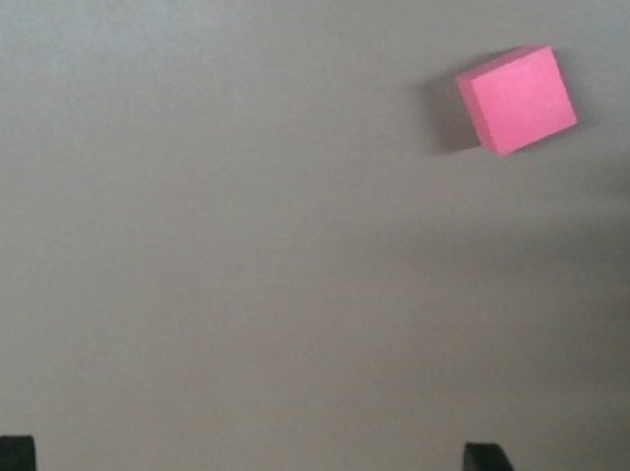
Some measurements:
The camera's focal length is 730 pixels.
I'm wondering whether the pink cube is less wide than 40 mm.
No
